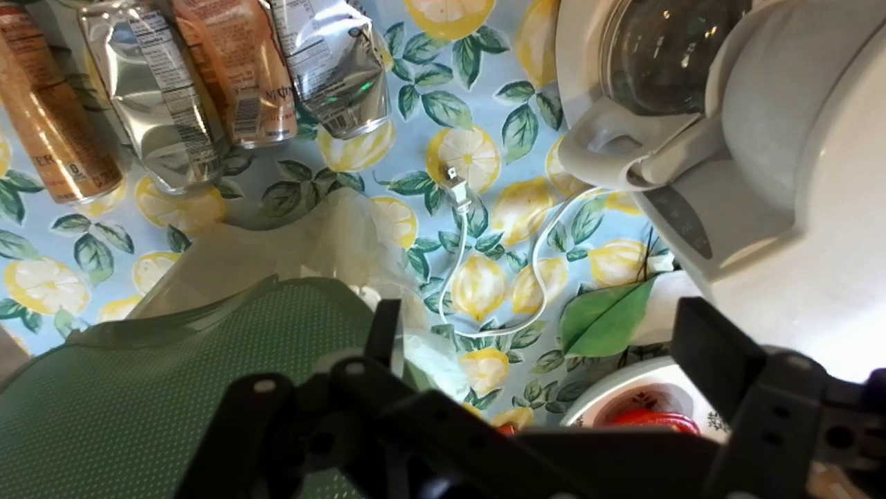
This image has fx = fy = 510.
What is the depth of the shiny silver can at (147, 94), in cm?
40.7
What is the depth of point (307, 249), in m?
0.420
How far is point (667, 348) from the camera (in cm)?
68.4
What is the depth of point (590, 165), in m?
0.390
